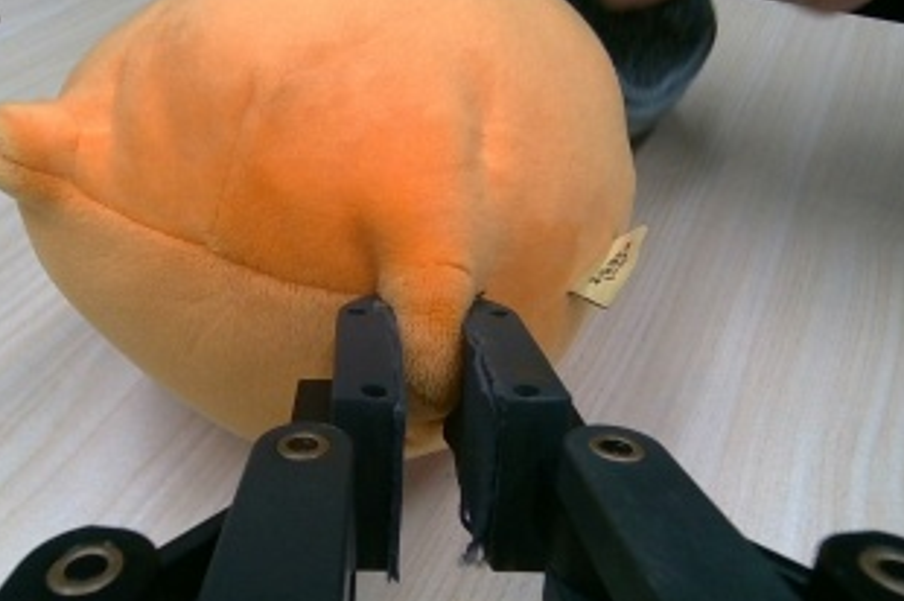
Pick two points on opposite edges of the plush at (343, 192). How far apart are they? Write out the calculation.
Real span ≈ 11.2 cm
Opposite edges: (116, 344), (586, 30)
Span in the image = √((586 − 116)² + (344 − 30)²) = 565 px
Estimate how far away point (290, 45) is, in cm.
11.0
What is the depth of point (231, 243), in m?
0.10
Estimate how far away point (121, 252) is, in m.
0.11
